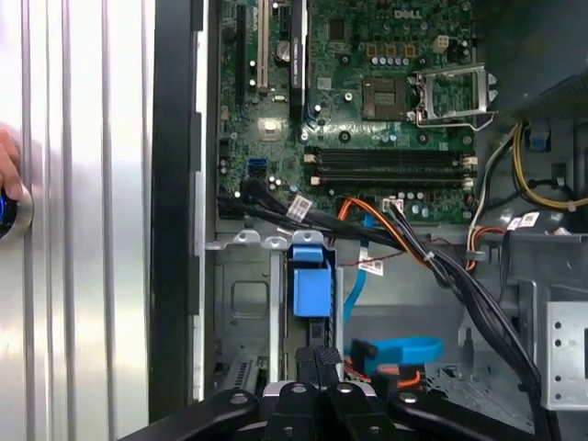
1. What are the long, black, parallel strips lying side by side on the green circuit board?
Memory (RAM) slots
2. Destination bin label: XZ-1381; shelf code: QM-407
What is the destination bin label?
The destination bin label is XZ-1381.
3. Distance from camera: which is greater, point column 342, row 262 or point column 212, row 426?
It would be point column 342, row 262.
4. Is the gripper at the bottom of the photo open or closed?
Closed
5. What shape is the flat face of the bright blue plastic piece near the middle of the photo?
Rectangular
